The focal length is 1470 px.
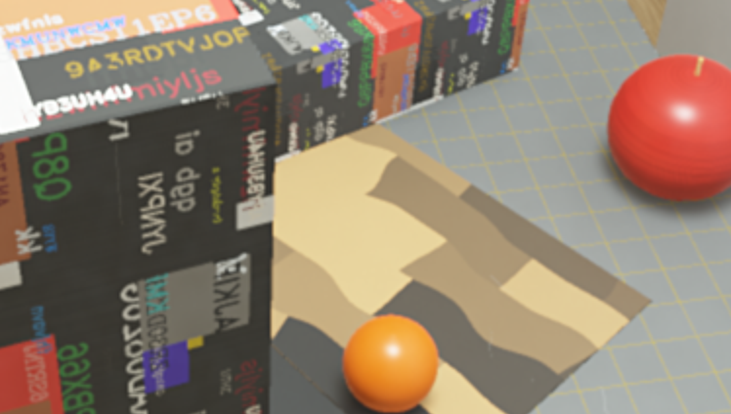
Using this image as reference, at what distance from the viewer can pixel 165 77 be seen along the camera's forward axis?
36.0 centimetres

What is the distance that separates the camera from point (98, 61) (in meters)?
0.363

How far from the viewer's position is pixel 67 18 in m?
0.374

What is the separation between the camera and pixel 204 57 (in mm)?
366

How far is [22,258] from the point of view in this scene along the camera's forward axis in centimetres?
36.8

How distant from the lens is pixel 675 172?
0.741 metres

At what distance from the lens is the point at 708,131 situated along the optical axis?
731mm

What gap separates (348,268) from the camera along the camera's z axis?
0.730 meters
